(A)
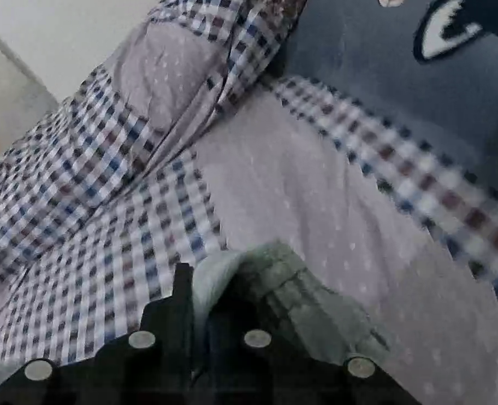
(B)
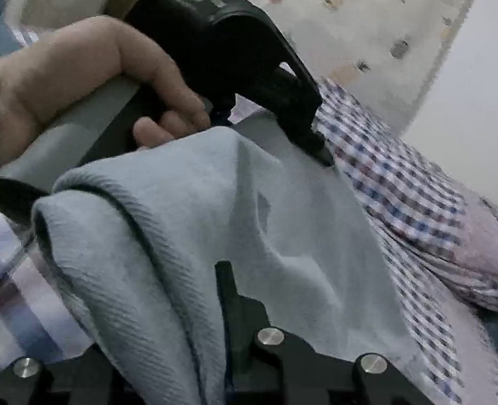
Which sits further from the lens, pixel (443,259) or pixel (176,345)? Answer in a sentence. Pixel (443,259) is the farther one.
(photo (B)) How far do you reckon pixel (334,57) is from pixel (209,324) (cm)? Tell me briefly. Roughly 152.0 cm in a straight line.
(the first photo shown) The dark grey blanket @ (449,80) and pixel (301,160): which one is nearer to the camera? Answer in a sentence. I'd say the dark grey blanket @ (449,80).
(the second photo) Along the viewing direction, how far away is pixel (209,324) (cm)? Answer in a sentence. I'd say 7.6 cm.
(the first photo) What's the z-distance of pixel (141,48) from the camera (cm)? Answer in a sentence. The camera is 77.8 cm from pixel (141,48).
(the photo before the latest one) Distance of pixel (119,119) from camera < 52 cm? No.
